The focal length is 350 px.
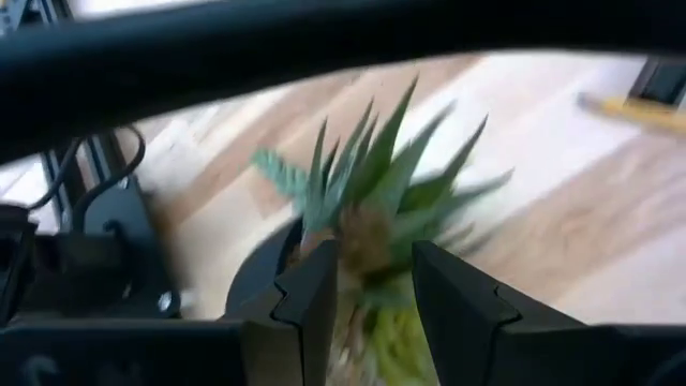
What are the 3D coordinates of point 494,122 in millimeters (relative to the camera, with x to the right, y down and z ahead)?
(86, -43, 200)

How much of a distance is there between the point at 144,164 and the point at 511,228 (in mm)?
298

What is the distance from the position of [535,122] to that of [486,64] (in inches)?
1.82

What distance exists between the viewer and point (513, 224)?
188 millimetres

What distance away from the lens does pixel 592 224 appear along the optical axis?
174 mm

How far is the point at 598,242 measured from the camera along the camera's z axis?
172 millimetres

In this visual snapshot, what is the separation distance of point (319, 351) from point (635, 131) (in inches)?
7.60

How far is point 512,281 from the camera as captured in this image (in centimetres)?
18.4

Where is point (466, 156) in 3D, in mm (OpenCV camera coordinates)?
(71, -24, 203)

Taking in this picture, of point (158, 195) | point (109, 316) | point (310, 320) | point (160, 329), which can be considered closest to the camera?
point (160, 329)

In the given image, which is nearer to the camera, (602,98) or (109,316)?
(602,98)

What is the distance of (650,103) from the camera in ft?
0.56

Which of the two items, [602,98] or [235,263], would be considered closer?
[602,98]

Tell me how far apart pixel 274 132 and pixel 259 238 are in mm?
79

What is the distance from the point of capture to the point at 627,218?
16.9 centimetres

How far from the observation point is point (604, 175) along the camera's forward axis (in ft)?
0.58

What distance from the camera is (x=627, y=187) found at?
171 mm

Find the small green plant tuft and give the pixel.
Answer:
(369,209)
